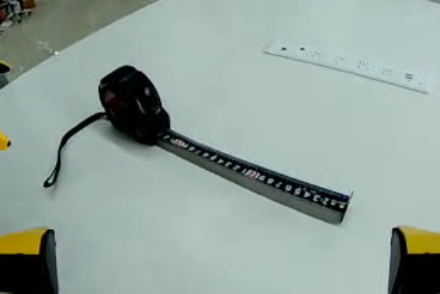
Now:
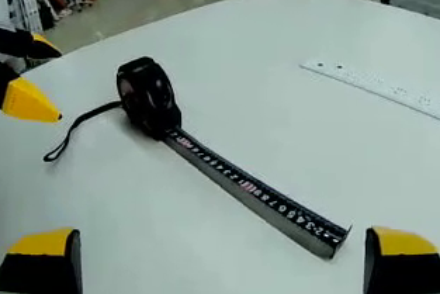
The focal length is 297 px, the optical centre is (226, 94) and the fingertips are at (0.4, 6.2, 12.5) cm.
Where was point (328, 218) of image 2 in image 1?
[330, 189]
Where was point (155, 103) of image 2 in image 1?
[145, 110]
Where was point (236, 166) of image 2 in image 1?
[236, 157]
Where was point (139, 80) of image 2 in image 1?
[126, 90]
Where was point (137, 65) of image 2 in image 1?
[120, 75]
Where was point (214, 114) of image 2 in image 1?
[199, 109]
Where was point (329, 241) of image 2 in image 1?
[336, 208]
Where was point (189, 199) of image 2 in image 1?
[193, 196]
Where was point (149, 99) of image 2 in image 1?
[139, 107]
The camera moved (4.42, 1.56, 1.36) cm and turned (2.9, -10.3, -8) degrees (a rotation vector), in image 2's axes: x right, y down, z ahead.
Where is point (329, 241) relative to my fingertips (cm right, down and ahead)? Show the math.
In image 1: (336, 208)
Lens distortion: large, but it mostly cancels out here
Corrected for the turn = (336, 208) rotated by (-2.9, 10.3, 8) degrees = (384, 256)
Parallax in x = 384 - 329 = 55 px
Pixels from centre = 384 - 226 = 158 px
Depth = (focal length * move right - pixels from centre * move ahead) / parallax = (297 * 4.42 - 158 * 1.36) / 55 = (1312.74 - 214.88) / 55 = 1097.86 / 55 = 20.0 cm
Right of the camera ~ 7.9 cm
Down from the camera ~ 11.4 cm
Offset = (right, down, depth) - fingertips = (7.9, 11.4, 20.0) - (0.4, 6.2, 12.5) = (7.5, 5.2, 7.5) cm
Would closing now pinch that exact spot? no
